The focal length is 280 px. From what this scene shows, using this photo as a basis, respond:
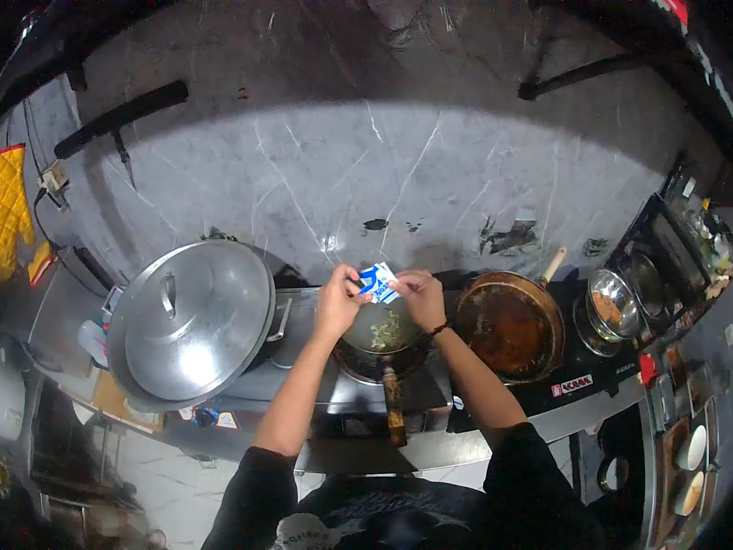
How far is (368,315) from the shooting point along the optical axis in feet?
1.934

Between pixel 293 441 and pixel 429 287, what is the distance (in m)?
0.318

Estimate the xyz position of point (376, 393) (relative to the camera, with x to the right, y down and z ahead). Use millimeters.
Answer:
(21, 243, 542)

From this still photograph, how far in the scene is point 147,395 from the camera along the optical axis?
1.279 feet

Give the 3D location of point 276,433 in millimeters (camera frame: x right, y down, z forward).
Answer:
(-120, 215, 324)

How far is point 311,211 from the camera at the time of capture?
0.611 metres

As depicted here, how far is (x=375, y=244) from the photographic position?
27.81 inches

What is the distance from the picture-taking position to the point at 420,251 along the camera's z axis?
2.411 ft

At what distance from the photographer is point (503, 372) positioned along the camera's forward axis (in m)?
0.533

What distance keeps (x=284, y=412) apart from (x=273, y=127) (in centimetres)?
48.0

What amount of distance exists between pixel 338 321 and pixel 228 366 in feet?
0.714

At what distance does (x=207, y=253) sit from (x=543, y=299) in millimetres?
839

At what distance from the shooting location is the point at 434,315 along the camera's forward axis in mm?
442

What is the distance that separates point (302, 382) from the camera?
0.376 m

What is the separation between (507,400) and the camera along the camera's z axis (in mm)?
351

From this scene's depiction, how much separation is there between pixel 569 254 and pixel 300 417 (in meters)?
0.864

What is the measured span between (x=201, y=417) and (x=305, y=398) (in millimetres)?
366

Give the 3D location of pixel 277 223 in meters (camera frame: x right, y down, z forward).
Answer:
(-0.210, -0.121, 0.636)
